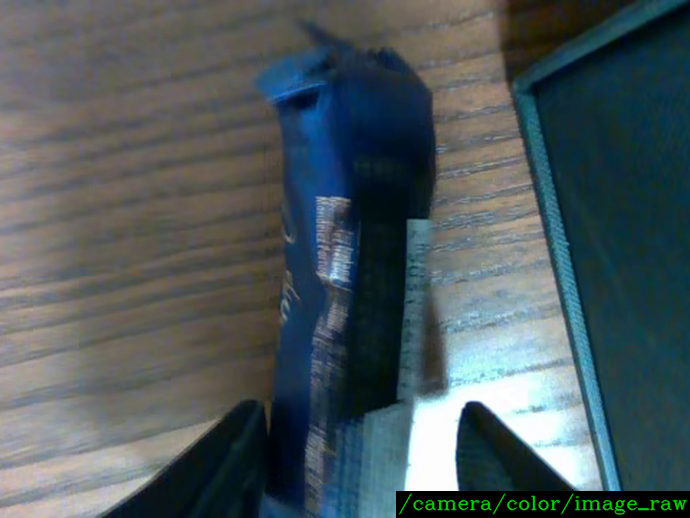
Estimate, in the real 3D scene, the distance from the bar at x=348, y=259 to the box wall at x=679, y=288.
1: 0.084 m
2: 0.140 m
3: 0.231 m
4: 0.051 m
4: 0.051 m
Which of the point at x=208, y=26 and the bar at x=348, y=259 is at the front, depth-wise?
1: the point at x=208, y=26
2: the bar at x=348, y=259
2: the bar at x=348, y=259
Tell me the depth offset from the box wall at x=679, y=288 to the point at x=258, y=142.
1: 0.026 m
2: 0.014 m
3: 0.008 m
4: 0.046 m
1: 0.026 m
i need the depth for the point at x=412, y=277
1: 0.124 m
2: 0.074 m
2: 0.074 m
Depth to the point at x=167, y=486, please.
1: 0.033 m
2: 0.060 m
2: 0.060 m
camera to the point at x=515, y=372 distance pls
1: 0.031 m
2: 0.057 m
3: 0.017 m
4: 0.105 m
4: 0.105 m
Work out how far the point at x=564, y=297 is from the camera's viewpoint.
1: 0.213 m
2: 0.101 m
2: 0.101 m
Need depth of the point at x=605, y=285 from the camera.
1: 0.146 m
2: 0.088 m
2: 0.088 m
